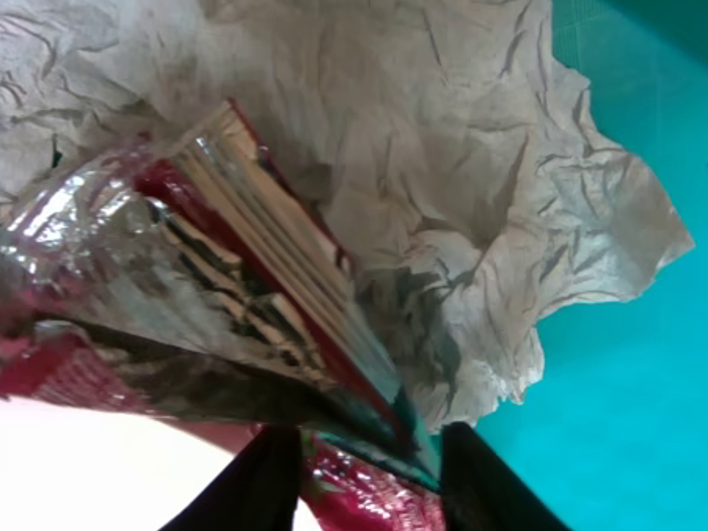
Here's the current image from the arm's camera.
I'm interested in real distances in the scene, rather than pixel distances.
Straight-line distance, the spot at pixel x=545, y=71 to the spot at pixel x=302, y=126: 40 mm.
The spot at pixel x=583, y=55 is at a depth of 85 mm.
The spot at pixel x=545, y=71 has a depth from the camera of 80 mm.
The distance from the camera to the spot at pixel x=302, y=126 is 80 mm.
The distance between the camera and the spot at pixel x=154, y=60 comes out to 83 mm.
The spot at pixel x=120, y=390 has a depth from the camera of 71 mm.
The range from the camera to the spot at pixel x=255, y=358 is 76 mm.
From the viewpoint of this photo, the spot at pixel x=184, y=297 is 72 mm away.
